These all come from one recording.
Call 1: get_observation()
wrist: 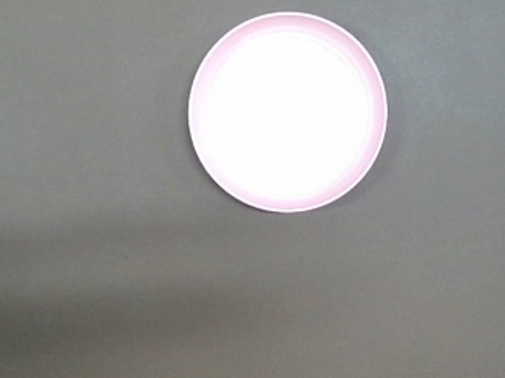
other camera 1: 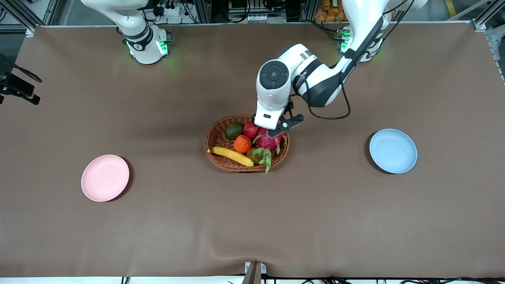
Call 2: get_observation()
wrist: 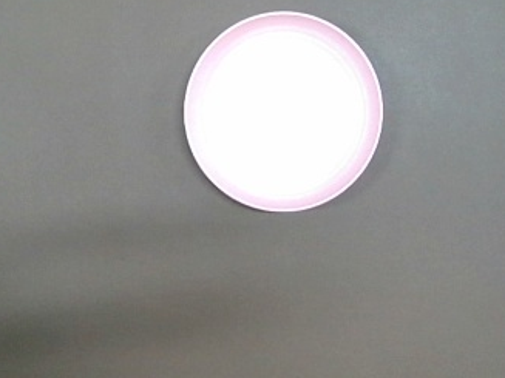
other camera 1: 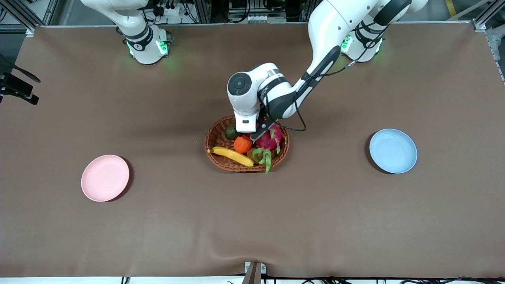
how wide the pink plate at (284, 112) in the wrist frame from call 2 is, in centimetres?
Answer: About 19.5 centimeters
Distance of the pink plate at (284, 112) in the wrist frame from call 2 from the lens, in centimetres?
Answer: About 59.9 centimeters
